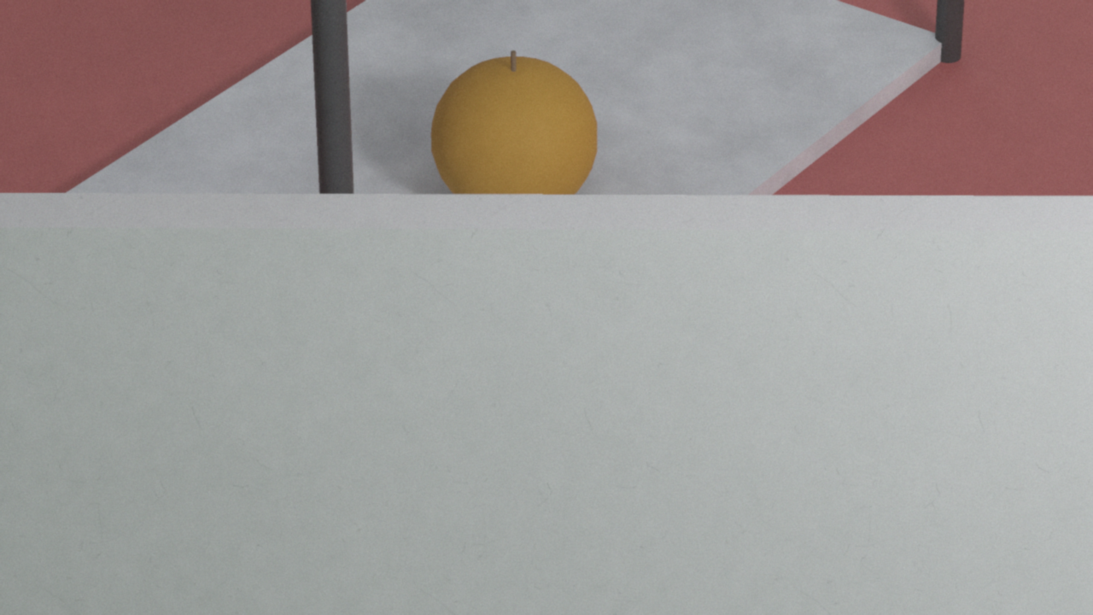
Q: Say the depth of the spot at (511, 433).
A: 3.9 ft
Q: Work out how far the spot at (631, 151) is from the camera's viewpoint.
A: 6.1 ft
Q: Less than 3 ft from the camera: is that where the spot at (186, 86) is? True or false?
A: False
